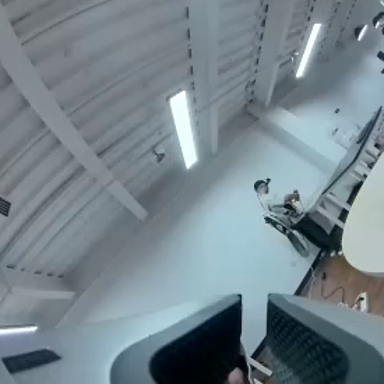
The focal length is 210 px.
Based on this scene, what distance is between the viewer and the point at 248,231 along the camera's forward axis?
3225mm

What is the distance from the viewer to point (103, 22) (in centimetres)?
145.7

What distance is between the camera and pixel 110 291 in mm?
3108

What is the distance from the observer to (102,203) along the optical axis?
2920 millimetres

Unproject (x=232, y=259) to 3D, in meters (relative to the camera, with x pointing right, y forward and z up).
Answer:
(0.577, 3.088, -1.021)

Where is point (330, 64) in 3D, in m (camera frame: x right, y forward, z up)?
(3.314, 4.040, 3.320)

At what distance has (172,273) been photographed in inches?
122.96

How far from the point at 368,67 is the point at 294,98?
2476 mm

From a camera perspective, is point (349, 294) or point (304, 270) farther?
point (304, 270)

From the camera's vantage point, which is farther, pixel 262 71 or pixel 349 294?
pixel 262 71

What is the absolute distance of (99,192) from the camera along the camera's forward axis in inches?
108.34

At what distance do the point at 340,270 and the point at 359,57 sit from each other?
5.543 meters

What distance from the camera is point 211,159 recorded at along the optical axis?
379.3 cm

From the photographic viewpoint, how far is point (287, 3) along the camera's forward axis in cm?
217.2

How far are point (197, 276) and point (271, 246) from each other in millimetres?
1217

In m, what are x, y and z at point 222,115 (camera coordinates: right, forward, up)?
(0.519, 3.737, 1.418)

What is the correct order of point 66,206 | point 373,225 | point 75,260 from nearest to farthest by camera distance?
point 373,225
point 66,206
point 75,260

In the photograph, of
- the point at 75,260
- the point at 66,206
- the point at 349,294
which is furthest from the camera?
the point at 75,260

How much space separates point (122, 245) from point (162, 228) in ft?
2.233

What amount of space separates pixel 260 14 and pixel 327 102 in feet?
8.850

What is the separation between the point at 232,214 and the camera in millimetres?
3364

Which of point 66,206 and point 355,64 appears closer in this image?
point 66,206

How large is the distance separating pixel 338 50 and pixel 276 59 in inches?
115.18
